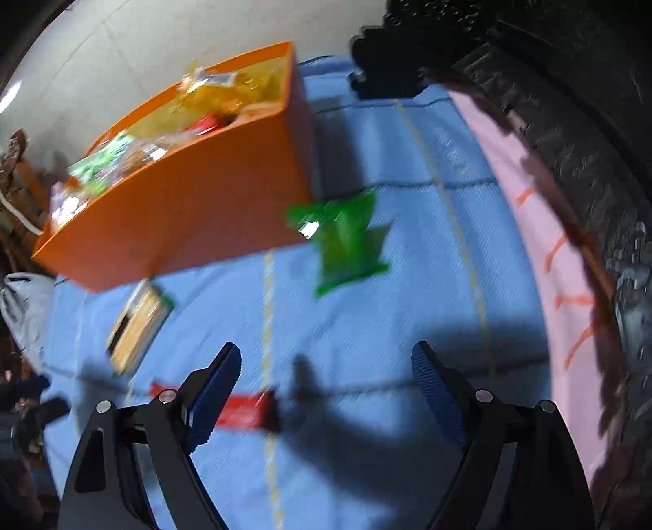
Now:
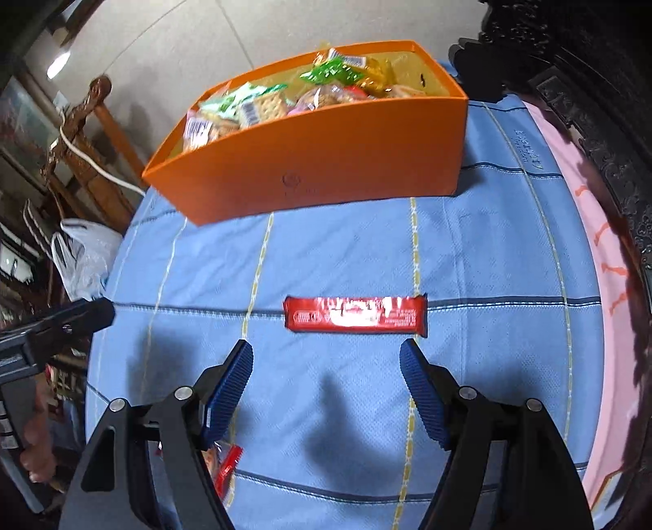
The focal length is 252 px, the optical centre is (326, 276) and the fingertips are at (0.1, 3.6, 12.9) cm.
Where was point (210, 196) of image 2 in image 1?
[95, 265]
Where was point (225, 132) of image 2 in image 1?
[90, 199]
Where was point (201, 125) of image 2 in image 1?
[63, 201]
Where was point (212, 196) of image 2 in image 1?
[97, 265]
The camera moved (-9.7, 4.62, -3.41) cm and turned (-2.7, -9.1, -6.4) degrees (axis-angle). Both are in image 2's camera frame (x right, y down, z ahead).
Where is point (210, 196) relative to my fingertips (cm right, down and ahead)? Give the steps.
Match in image 1: (95, 265)
Lens distortion: too large to triangulate
Estimated depth ≈ 25.5 cm
Right of the camera ≈ -13.3 cm
Down from the camera ≈ -9.1 cm
From the fingertips = (right, down, depth) - fingertips = (-13.3, -9.1, 25.5) - (0.1, 3.6, 12.9) = (-13.4, -12.7, 12.6) cm
Between the fingers? no
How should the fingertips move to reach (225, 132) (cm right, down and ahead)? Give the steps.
Match in image 1: (90, 199)
Lens distortion: too large to triangulate
Estimated depth ≈ 21.0 cm
Right of the camera ≈ -10.2 cm
Down from the camera ≈ -14.6 cm
From the fingertips = (right, down, depth) - fingertips = (-10.2, -14.6, 21.0) - (0.1, 3.6, 12.9) = (-10.3, -18.2, 8.1) cm
Between the fingers? no
